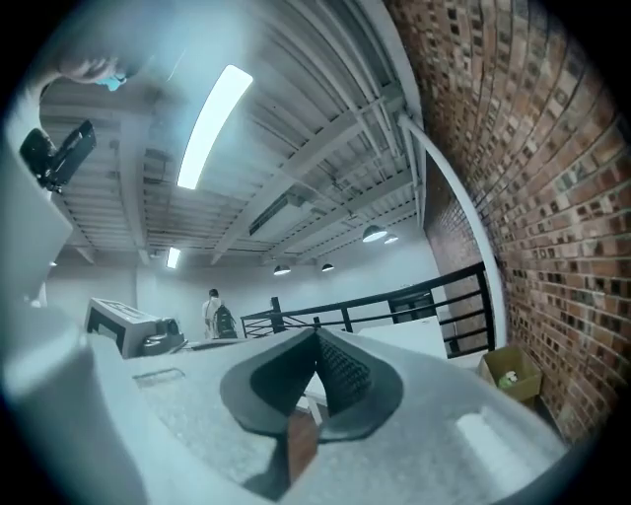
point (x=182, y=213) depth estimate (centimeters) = 215.0
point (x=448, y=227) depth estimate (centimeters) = 202.4
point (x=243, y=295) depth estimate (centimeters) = 463.2
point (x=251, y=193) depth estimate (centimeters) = 237.4
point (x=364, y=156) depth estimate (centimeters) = 207.4
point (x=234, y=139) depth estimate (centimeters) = 137.0
